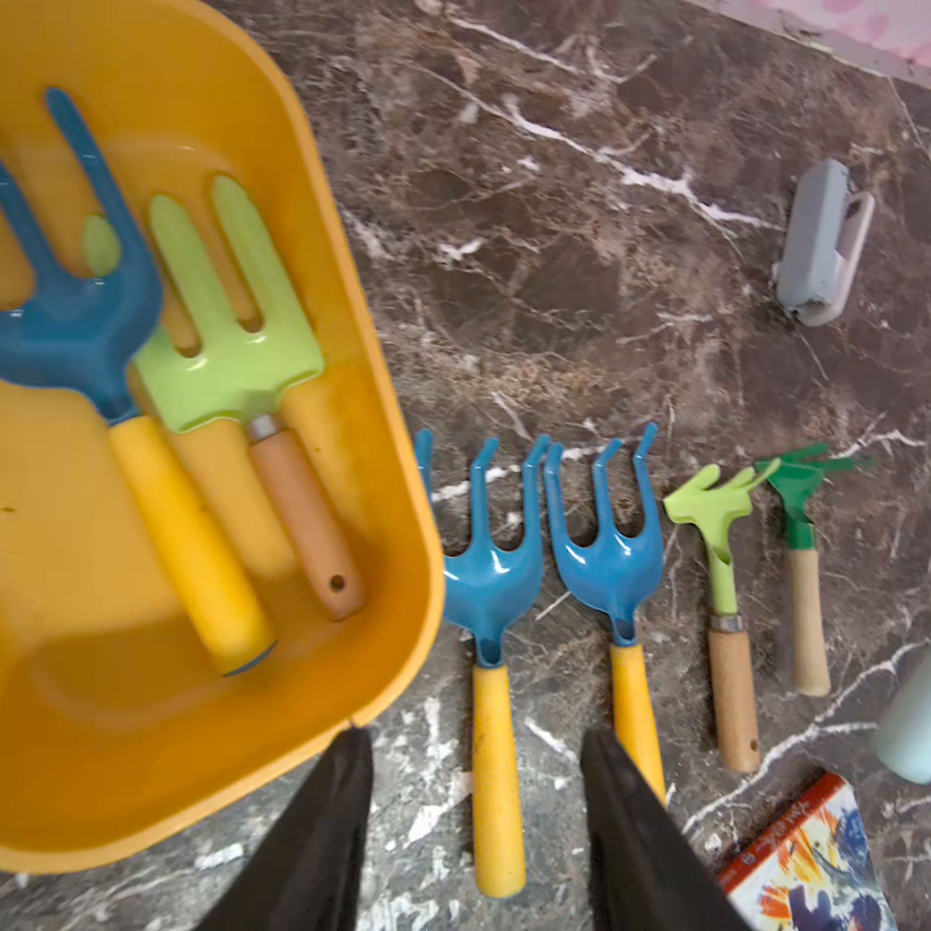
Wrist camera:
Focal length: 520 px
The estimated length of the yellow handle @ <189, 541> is 0.10 m.
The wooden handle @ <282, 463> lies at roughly 0.22 m from the camera.
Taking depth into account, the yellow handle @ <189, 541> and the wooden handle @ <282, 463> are 0.04 m apart.
